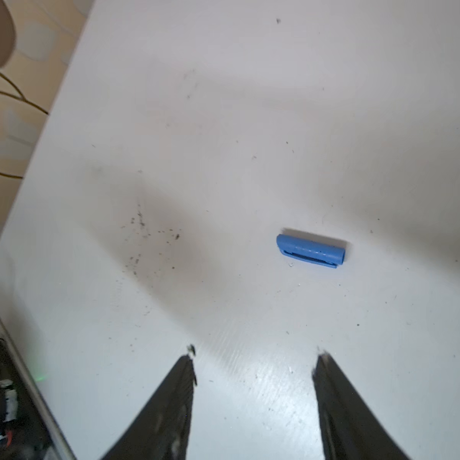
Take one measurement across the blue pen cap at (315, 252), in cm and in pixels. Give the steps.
Actual span ≈ 5.6 cm
Edge pixels: (277, 243), (343, 259)
Span in pixels = √((343 − 277)² + (259 − 243)²) = 68 px
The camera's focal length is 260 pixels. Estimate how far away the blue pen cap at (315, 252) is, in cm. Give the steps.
Depth = focal length × actual span ÷ span in pixels = 260 × 5.6 ÷ 68 = 21.4 cm
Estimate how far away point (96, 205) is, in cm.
36.6
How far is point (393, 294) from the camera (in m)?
0.192
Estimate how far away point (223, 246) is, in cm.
26.3
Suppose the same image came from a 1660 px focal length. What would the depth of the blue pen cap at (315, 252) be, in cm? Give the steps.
Depth = focal length × actual span ÷ span in pixels = 1660 × 5.6 ÷ 68 = 136.7 cm
